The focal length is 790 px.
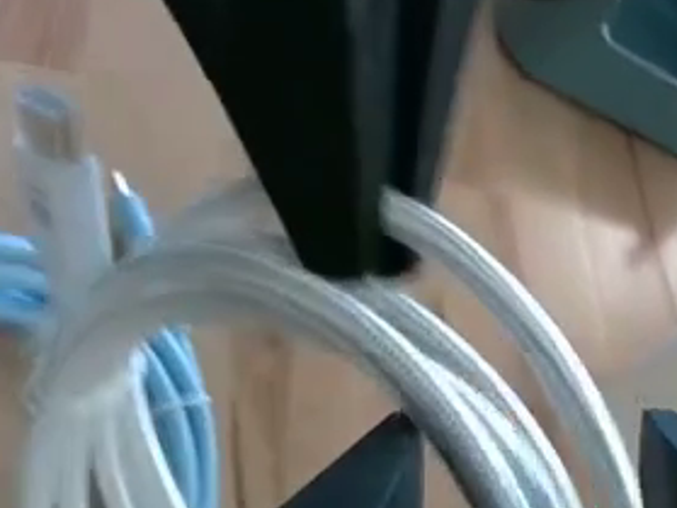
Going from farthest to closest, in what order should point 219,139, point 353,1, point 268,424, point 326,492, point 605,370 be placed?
point 605,370 → point 219,139 → point 268,424 → point 353,1 → point 326,492

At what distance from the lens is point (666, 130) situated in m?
0.406

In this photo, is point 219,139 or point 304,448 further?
point 219,139

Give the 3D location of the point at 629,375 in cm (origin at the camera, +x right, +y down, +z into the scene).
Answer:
(11.4, 4.7, 29.4)

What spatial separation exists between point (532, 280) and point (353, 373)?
0.102m

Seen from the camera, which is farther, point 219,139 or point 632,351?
point 632,351

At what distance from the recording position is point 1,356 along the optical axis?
244mm

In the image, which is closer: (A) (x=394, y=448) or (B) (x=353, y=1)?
(A) (x=394, y=448)

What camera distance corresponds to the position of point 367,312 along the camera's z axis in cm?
10.5

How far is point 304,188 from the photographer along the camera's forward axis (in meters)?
0.118

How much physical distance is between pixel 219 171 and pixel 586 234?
176mm

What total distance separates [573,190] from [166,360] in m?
0.224

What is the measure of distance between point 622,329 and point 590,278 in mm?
28

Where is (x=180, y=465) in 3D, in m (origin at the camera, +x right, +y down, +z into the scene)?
(-0.044, 0.060, 0.230)

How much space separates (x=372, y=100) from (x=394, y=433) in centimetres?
4.9

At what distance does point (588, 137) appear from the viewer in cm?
40.3

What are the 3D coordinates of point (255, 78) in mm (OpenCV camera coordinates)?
(-11, -25, 122)

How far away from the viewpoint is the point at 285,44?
118mm

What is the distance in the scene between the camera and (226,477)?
252 mm

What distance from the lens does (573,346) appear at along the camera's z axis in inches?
13.26

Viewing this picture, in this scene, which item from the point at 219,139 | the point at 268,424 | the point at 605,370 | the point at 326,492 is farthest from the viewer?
the point at 605,370

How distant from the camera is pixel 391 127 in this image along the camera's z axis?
4.90 inches

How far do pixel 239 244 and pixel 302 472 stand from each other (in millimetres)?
162
